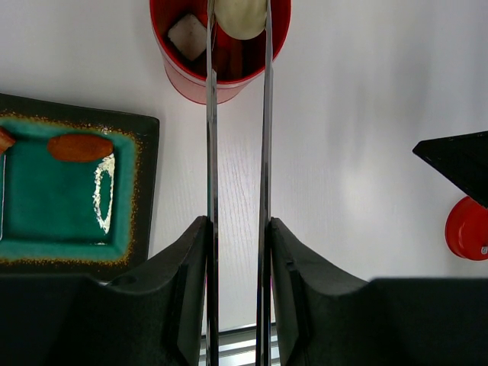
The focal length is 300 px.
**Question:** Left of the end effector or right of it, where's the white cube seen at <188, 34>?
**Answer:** left

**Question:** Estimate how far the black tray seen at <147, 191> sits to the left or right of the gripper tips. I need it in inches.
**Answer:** left: 4.5

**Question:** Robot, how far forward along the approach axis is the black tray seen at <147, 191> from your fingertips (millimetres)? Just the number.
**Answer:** 141

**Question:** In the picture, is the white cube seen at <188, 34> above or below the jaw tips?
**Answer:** above

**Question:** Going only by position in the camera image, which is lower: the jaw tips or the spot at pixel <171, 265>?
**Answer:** the spot at pixel <171, 265>

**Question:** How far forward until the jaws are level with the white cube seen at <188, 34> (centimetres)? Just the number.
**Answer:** 26.0

